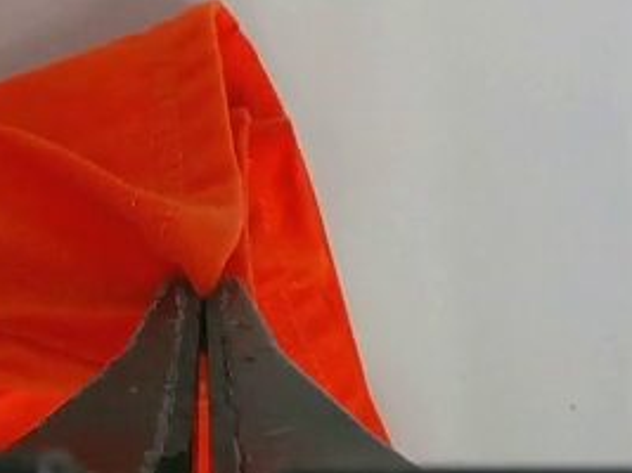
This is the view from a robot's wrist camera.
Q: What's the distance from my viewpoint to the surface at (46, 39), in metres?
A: I'd estimate 0.227 m.
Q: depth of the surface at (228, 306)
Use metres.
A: About 0.128 m from the camera.
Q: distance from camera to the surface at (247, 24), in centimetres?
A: Around 25.0 cm.
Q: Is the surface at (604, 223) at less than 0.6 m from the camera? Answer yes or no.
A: Yes.
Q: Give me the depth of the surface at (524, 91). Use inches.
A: Approximately 11.5 in.
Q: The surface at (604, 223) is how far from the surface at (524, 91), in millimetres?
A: Straight line: 56 mm.
